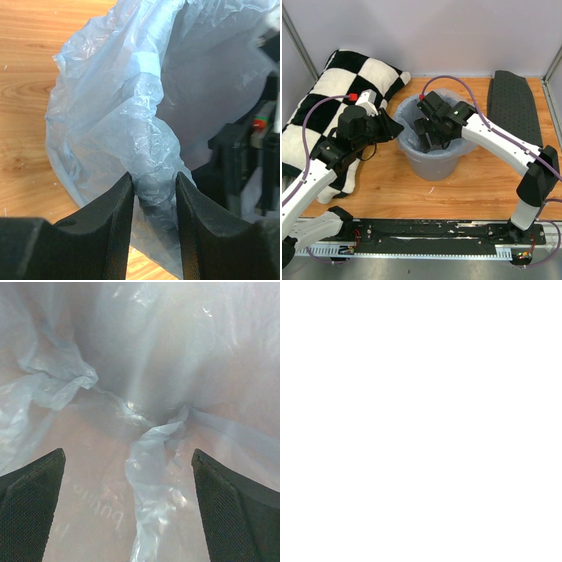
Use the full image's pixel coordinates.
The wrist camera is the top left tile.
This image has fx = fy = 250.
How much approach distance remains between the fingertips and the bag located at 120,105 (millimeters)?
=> 14mm
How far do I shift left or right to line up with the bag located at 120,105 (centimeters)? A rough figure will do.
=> 2cm to the left
